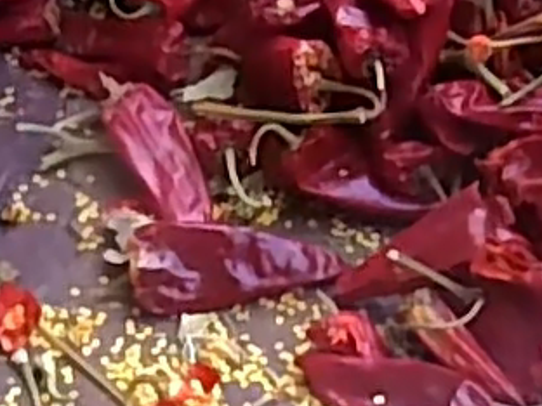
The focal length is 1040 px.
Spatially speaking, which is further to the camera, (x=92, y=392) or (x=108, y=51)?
(x=108, y=51)

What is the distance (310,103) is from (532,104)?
3.84 inches

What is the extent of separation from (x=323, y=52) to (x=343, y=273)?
100mm

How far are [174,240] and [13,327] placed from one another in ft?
0.24

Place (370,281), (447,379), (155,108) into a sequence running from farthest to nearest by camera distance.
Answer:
(155,108) > (370,281) > (447,379)

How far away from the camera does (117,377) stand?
0.42 meters

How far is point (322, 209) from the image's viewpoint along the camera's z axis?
476 millimetres

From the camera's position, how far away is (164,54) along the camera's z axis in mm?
500

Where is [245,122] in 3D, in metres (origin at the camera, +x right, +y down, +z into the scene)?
(-0.011, -0.036, 0.469)

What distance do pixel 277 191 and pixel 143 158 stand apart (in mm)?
62

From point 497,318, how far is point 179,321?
0.427 feet

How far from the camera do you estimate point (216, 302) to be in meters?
0.44

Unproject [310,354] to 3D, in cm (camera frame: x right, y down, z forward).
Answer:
(1.6, 6.1, 41.6)

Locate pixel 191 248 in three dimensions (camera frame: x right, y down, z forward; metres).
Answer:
(-0.033, 0.019, 0.439)

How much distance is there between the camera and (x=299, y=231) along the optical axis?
1.538 feet

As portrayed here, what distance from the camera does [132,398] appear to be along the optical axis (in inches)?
16.13

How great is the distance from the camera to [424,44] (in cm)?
45.8

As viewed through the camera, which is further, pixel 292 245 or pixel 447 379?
pixel 292 245

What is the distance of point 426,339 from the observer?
411mm

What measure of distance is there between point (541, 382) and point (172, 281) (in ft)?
0.51

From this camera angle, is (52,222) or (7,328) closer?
(7,328)

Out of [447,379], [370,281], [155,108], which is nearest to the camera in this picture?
[447,379]

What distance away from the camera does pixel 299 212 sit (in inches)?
18.71
